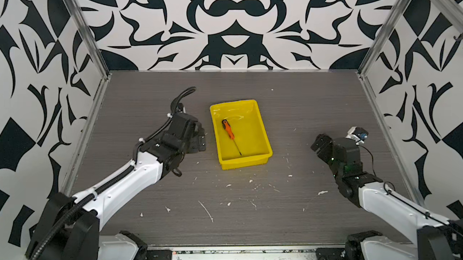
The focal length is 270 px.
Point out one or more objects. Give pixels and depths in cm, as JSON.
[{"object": "orange handled screwdriver", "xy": [224, 123], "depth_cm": 103.0}, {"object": "yellow plastic bin", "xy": [241, 139], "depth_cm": 101.9}]
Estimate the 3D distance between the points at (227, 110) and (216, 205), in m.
0.367
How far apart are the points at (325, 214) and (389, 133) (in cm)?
47.8
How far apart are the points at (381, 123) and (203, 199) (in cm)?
77.8
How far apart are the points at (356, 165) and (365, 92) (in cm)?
61.4
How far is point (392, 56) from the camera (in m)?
1.076
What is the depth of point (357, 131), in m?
0.801
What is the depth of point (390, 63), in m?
1.094
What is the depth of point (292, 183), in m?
0.918
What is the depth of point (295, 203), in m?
0.867
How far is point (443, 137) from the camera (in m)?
0.826
